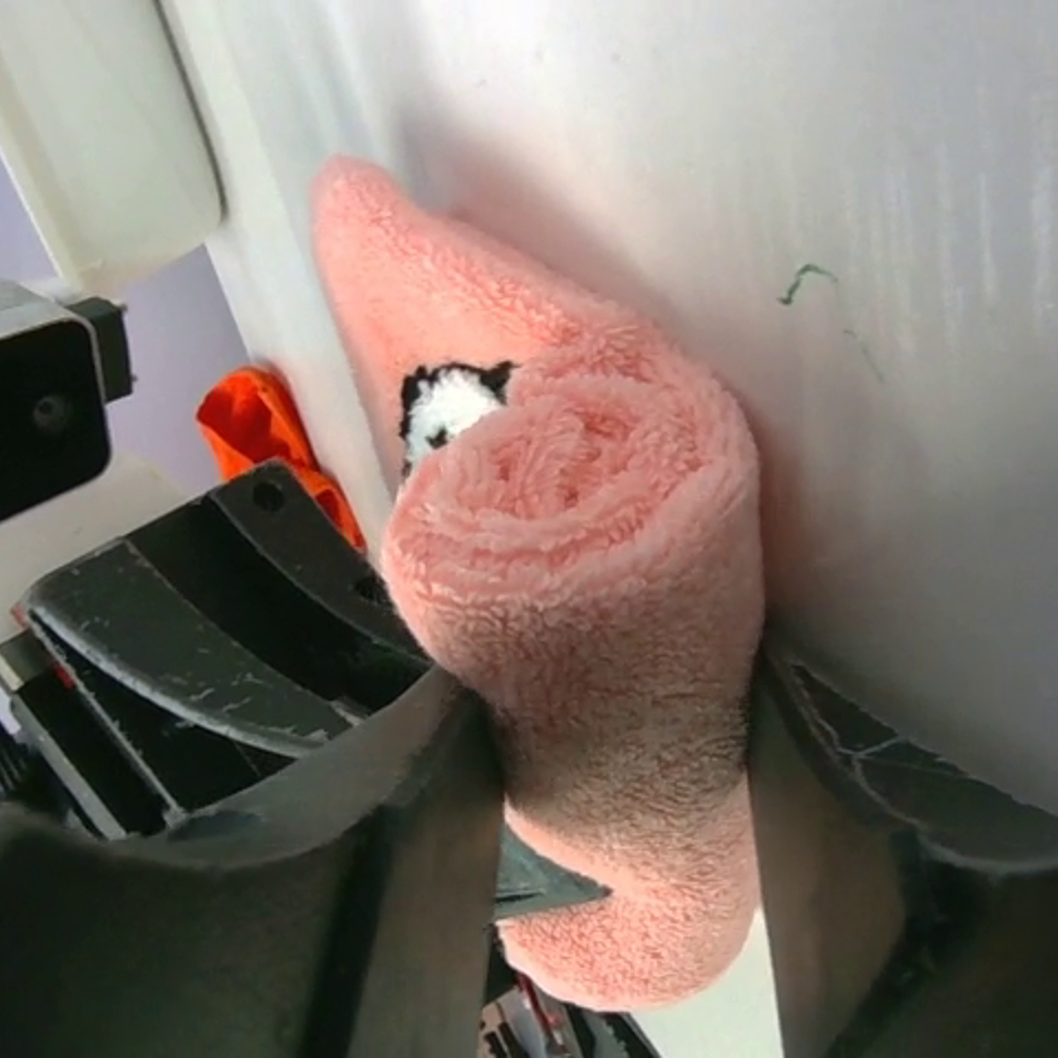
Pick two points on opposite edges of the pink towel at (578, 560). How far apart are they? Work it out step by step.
Actual span ~ 12.6 cm
Edges: (516, 253), (668, 1000)
Apparent span = sqrt((668 - 516)**2 + (1000 - 253)**2) = 762 px
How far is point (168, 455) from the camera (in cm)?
69.0
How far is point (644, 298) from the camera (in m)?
0.14
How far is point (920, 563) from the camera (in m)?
0.11
